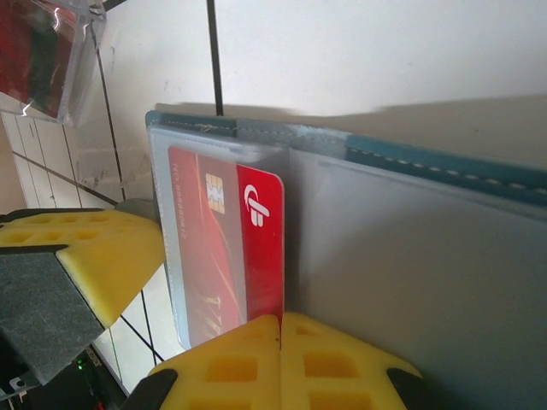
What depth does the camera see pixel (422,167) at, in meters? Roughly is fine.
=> 0.06
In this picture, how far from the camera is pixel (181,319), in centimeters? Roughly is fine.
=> 14
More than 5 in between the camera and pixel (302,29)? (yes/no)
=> No
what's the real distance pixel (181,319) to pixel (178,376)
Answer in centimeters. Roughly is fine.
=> 8
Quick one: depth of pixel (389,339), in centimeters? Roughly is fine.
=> 7
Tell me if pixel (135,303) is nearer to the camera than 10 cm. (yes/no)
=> No
